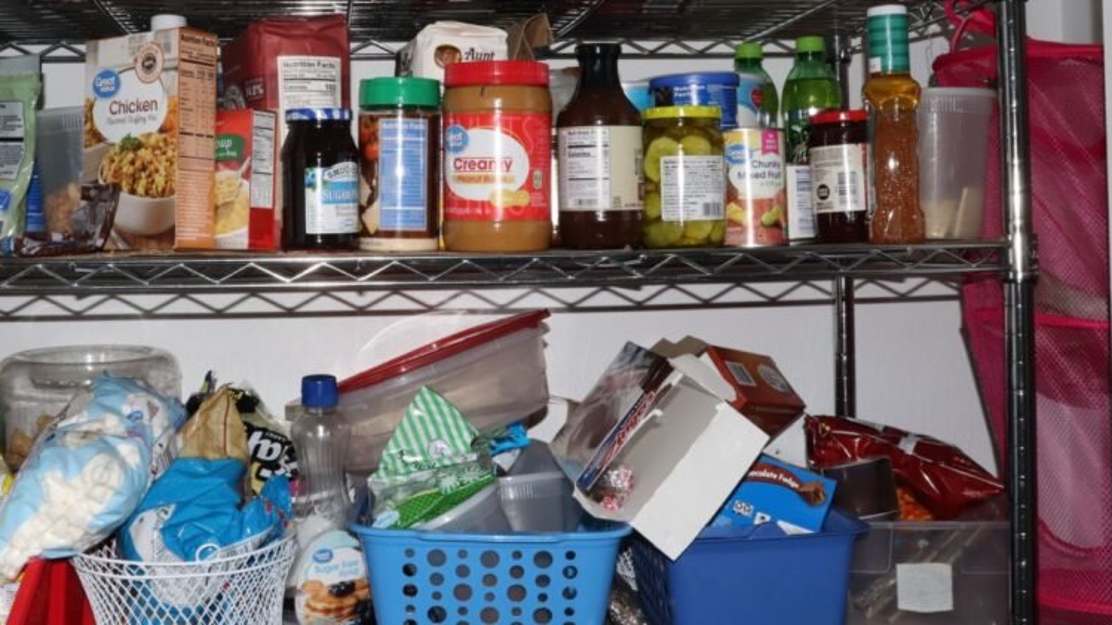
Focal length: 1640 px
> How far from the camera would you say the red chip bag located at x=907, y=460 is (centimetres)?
159.6 centimetres
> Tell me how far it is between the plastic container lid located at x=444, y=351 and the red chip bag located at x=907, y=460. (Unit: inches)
18.2 inches
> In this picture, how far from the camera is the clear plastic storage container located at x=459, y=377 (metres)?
1.635 metres
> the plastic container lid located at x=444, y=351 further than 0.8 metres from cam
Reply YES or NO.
YES
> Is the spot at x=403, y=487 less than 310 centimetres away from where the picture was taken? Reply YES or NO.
YES
